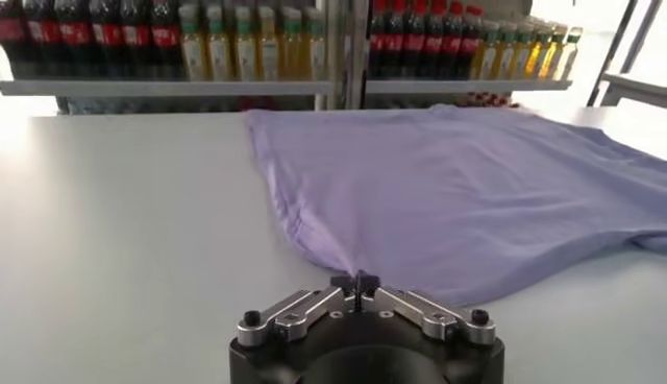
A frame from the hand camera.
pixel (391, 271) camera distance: 0.272 m
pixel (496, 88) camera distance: 1.253 m
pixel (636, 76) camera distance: 1.172 m
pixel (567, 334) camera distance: 0.226 m
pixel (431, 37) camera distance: 1.126 m
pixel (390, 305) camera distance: 0.198 m
